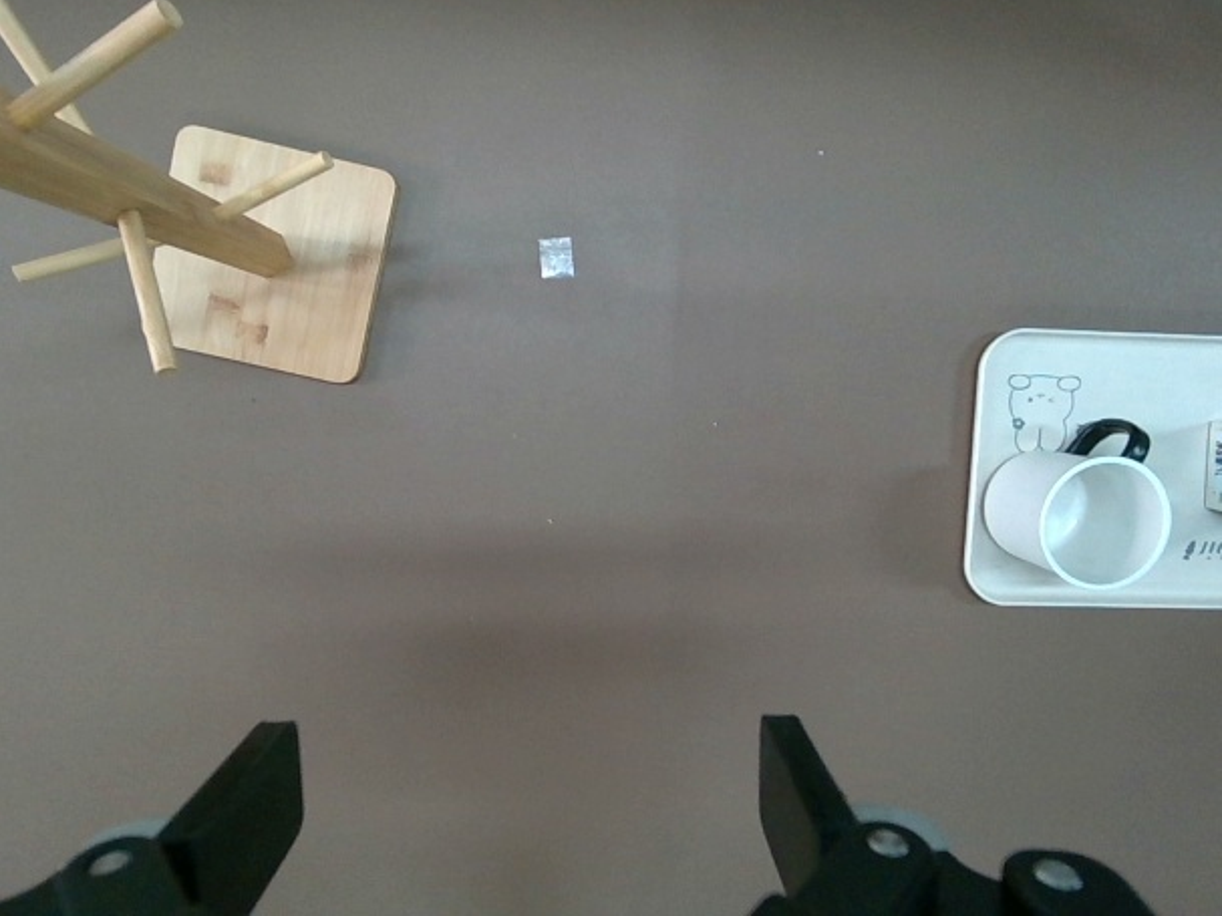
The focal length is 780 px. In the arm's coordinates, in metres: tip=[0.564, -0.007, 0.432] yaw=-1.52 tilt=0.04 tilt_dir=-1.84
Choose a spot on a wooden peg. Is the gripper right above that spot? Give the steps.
Wooden peg: at (156, 21)
Going straight down, the gripper lands at: (552, 466)
Offset right in the image ≈ -0.120 m
Offset up in the image ≈ 0.189 m
Image right, in the arm's axes = (cos(yaw), sin(yaw)) = (cos(-1.52), sin(-1.52)) = (0.051, -0.999)
Image up, in the arm's axes = (-sin(yaw), cos(yaw)) = (0.999, 0.051)
Move = offset right × image right + offset up × image up = -0.120 × (0.051, -0.999) + 0.189 × (0.999, 0.051) = (0.183, 0.130) m
Goal = tip + move = (0.564, -0.007) + (0.183, 0.130) = (0.747, 0.123) m
Distance to move = √(0.183² + 0.130²) = 0.224 m
Lined up (within 0.02 m)? 0.224 ≥ 0.02, so no
